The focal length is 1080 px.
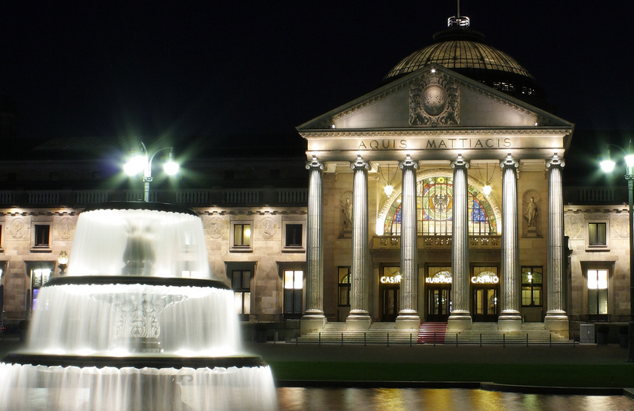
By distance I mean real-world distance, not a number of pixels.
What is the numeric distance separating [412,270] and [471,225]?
822cm

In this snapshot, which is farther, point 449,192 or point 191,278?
point 449,192

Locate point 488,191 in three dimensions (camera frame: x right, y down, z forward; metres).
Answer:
(11.07, -0.88, 69.03)

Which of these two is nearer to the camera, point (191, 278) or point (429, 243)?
point (191, 278)

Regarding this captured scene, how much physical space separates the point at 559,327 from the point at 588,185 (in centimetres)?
1355

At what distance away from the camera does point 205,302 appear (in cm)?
1958

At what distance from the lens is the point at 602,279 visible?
68357 mm

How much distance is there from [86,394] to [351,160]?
46.5 m

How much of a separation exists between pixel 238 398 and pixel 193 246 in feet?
10.5

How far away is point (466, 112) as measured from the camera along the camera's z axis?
6259 centimetres

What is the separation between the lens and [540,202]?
66.7 m

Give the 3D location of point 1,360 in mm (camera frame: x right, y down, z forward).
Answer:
(-5285, 2617, 18927)

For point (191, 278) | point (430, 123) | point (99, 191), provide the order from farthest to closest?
point (99, 191), point (430, 123), point (191, 278)

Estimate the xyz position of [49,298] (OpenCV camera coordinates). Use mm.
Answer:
(-4588, 1610, 19260)

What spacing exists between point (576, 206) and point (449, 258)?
9.41 metres

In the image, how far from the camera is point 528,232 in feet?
218

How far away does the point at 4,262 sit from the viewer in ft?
249

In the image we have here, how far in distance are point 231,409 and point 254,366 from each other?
108 centimetres

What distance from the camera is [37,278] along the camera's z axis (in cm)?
7523

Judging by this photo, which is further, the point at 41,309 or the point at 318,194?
the point at 318,194

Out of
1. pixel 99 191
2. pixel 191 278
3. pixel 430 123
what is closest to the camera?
pixel 191 278

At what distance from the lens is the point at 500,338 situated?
191 ft

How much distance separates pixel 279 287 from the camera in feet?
237
